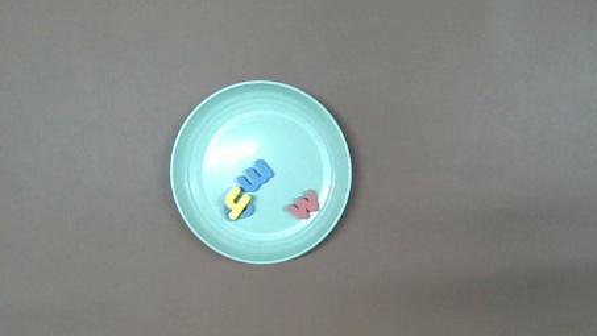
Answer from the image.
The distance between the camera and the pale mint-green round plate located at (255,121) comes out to 57 cm.
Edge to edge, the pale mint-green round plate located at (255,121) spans 20 cm.
